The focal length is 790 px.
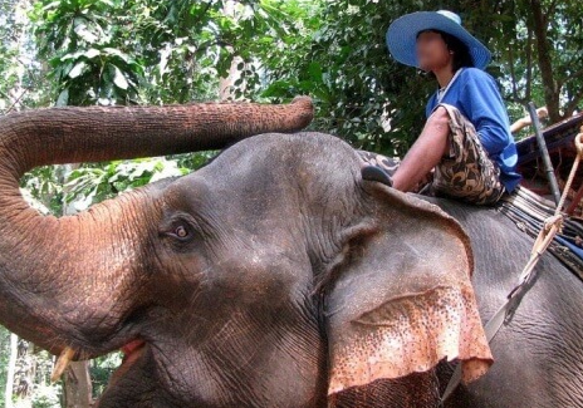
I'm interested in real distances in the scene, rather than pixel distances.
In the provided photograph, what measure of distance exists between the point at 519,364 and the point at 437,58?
49.6 inches

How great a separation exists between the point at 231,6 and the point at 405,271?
18.8ft

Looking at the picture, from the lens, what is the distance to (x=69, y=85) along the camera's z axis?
5.44m

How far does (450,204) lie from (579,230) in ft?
1.57

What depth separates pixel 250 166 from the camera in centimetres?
226

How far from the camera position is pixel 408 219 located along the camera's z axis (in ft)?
7.08

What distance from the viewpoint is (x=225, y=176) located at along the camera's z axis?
225cm

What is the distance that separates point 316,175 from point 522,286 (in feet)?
2.23

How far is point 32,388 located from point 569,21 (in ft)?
63.0

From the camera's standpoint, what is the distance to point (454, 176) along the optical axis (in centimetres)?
246

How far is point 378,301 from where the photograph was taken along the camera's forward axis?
2.00 metres

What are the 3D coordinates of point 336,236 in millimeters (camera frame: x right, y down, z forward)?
(124, 91, 2197)

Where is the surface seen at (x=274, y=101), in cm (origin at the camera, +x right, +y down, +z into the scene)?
(-13, -77, 591)

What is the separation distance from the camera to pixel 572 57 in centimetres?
781

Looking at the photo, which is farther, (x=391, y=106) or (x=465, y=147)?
(x=391, y=106)

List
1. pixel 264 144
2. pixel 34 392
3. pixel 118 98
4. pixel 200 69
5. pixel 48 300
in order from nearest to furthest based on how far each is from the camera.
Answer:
1. pixel 48 300
2. pixel 264 144
3. pixel 118 98
4. pixel 200 69
5. pixel 34 392

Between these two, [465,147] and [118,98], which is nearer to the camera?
[465,147]

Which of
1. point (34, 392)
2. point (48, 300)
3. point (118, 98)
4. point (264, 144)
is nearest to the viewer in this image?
point (48, 300)

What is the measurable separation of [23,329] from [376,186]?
3.25 ft

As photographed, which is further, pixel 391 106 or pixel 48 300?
pixel 391 106

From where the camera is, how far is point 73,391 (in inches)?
285

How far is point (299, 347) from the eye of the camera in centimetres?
211

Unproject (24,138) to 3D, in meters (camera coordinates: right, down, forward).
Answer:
(-0.70, -0.17, 2.09)
